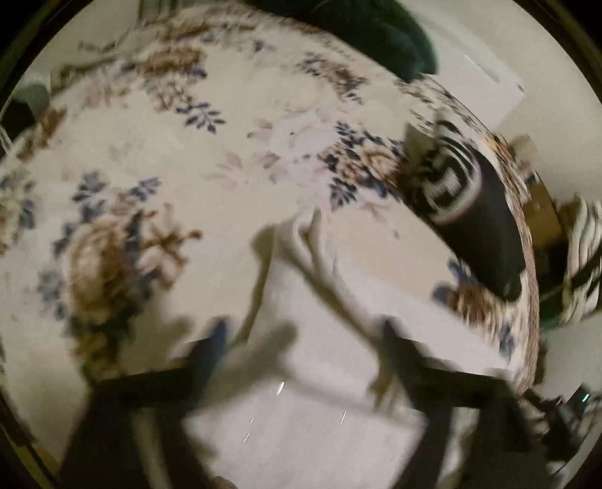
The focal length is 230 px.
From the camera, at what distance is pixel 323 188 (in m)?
0.292

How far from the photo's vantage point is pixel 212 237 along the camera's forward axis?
0.747ft

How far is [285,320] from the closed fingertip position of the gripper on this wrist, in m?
0.089

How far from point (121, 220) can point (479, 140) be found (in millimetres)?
1174

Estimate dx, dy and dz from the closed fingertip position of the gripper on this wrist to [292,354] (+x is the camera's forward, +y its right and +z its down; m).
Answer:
(0.074, -0.010, 0.057)

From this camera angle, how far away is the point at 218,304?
20.7 centimetres

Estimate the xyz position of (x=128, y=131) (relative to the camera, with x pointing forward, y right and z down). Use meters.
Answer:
(0.232, -0.260, -0.186)

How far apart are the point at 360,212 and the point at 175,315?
0.249 metres

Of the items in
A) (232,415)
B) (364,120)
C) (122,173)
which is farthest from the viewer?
(364,120)

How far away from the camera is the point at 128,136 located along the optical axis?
230 mm

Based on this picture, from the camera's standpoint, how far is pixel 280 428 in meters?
0.175

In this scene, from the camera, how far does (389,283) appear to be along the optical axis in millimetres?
264

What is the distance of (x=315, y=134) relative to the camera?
12.87 inches

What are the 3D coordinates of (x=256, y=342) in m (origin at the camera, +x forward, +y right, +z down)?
(0.199, -0.044, 0.079)

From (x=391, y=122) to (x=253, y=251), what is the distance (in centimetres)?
43.5

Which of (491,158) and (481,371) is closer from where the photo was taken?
(481,371)

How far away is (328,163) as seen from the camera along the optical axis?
0.310 m

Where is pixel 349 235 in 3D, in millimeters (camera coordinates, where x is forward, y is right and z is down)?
(274, 55, -25)

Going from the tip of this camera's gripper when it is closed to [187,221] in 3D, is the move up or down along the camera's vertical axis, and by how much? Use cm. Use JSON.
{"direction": "up", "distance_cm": 7.2}

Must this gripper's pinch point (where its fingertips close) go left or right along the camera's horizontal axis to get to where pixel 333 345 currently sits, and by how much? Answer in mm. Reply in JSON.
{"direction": "right", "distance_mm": 31}

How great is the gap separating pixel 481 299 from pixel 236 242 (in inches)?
15.48

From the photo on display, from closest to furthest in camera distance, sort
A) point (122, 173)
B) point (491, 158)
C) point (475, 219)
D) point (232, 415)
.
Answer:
point (232, 415) < point (122, 173) < point (475, 219) < point (491, 158)

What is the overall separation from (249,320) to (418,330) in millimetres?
198

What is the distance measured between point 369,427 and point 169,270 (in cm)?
26.8

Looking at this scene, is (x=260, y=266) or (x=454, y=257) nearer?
(x=260, y=266)

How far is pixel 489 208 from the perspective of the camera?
0.924 ft

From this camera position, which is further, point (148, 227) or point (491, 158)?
point (491, 158)
